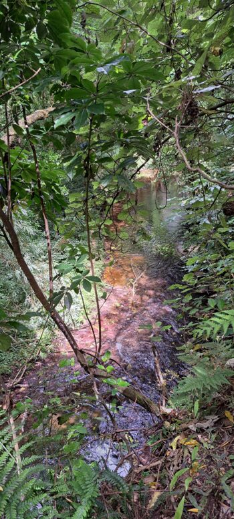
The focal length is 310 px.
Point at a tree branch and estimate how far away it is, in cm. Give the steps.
Position in the image: (41, 205)
Opposite edges: (24, 107), (51, 298)
Size in pixels = √((51 − 24)² + (298 − 107)²) = 193 px
Physical size ≈ 130.0 cm
Depth = focal length × physical size ÷ size in pixels = 310 × 130.0 ÷ 193 = 208.8 cm
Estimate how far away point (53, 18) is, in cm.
145.1
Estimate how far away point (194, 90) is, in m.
1.718
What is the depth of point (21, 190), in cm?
205.5
